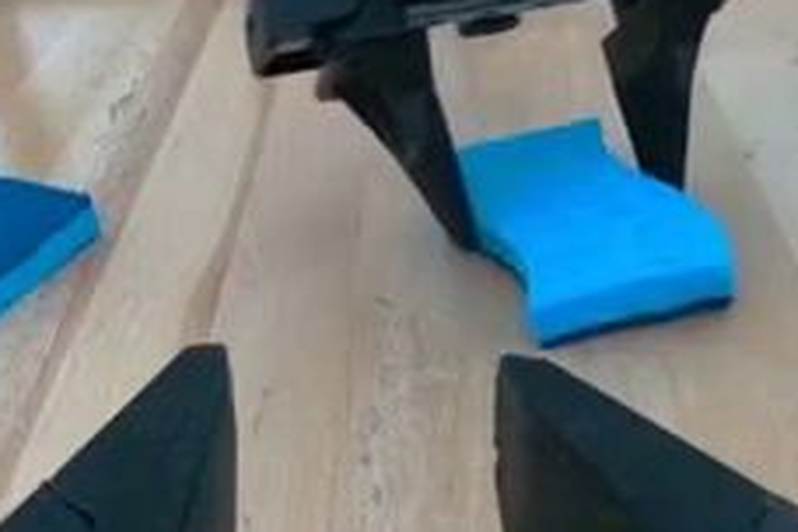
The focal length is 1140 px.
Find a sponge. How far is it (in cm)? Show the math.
Pixel: (610, 250)
Edges: (476, 247), (694, 196)
Size in pixels = sqrt((694 - 476)**2 + (247 - 196)**2) = 224 px
True size ~ 7.0 cm
Depth = focal length * true size / size in pixels = 1140 * 7.0 / 224 = 35.6 cm
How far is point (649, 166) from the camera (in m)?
0.380
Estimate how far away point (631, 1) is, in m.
0.377
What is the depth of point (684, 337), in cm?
33.5
